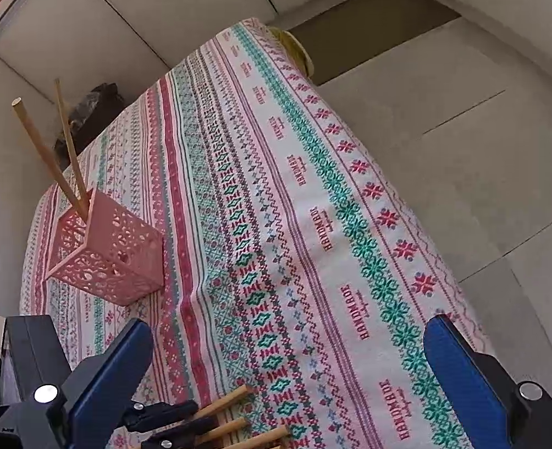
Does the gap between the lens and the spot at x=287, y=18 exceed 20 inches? Yep.
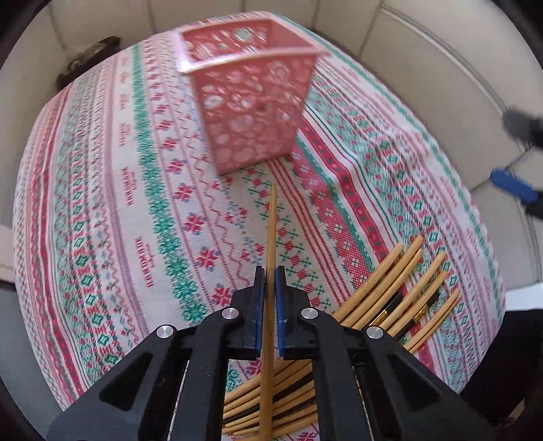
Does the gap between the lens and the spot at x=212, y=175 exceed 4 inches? Yep.
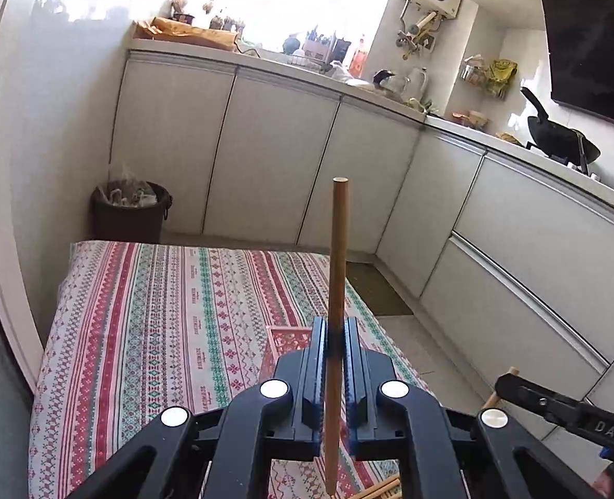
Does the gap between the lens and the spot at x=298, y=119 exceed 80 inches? Nope.
